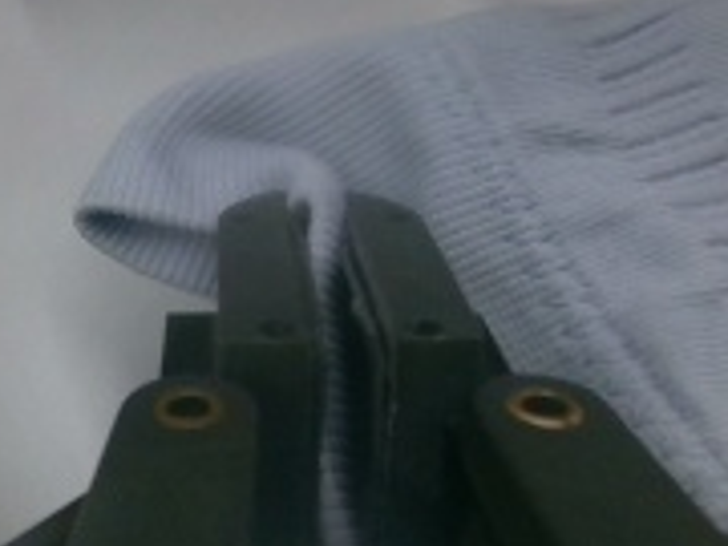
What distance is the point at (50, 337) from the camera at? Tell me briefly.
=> Looks like 5.7 inches.
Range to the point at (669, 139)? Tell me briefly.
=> Approximately 6.5 inches.
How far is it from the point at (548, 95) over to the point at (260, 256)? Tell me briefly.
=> Roughly 3.7 inches in a straight line.
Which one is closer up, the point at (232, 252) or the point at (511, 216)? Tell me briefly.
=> The point at (232, 252) is the nearer one.
